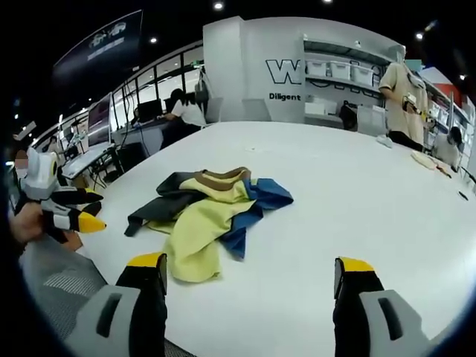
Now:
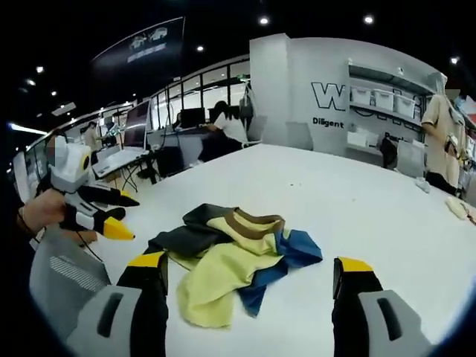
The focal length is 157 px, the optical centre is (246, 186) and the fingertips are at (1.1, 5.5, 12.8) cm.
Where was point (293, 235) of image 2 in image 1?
[260, 182]
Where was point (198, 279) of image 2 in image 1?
[180, 235]
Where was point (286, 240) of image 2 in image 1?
[255, 186]
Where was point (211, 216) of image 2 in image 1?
[183, 180]
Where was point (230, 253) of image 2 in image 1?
[205, 206]
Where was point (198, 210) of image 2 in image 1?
[170, 179]
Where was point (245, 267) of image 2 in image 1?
[221, 214]
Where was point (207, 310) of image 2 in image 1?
[195, 262]
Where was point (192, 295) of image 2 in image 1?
[177, 251]
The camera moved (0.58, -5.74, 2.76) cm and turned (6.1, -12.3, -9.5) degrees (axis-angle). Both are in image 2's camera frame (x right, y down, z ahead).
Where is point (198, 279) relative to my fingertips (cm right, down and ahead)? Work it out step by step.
Same point in image 1: (180, 235)
Lens distortion: too large to triangulate
Depth by eye ≈ 19.9 cm
Right of the camera ≈ -7.2 cm
Down from the camera ≈ 14.1 cm
From the fingertips = (right, down, depth) - fingertips = (-7.2, 14.1, 19.9) - (1.1, 5.5, 12.8) = (-8.3, 8.6, 7.1) cm
Between the fingers? no
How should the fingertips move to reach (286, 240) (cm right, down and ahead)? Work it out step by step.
Same point in image 1: (255, 186)
Lens distortion: too large to triangulate
Depth by eye ≈ 25.9 cm
Right of the camera ≈ 7.0 cm
Down from the camera ≈ 9.6 cm
From the fingertips = (right, down, depth) - fingertips = (7.0, 9.6, 25.9) - (1.1, 5.5, 12.8) = (5.9, 4.1, 13.1) cm
Between the fingers? no
